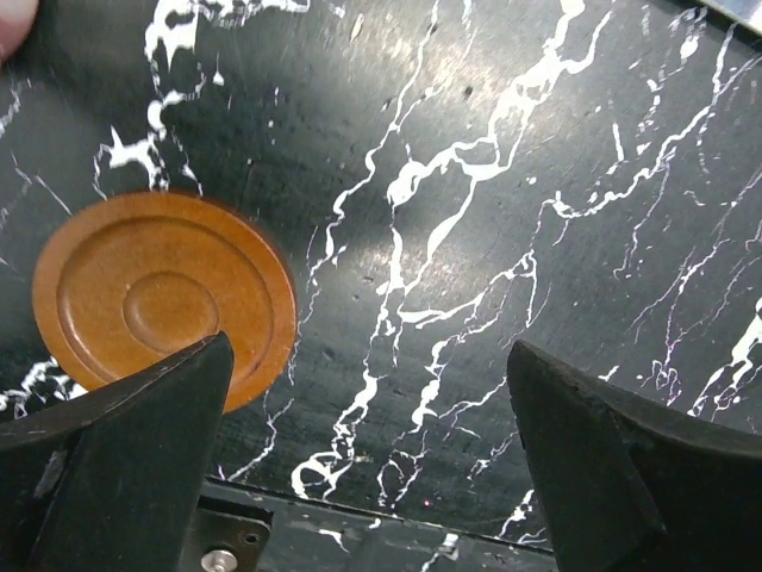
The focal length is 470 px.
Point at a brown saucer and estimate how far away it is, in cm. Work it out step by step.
Pixel: (149, 273)
Edges: (34, 275), (295, 317)
Size in the image = √((295 − 34)² + (317 − 275)²) = 264 px
Actual size ≈ 10.7 cm
Depth = focal length × actual size ÷ size in the image = 470 × 10.7 ÷ 264 = 19.0 cm
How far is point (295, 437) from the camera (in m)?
0.249
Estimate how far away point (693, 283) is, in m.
0.240
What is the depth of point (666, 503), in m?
0.070
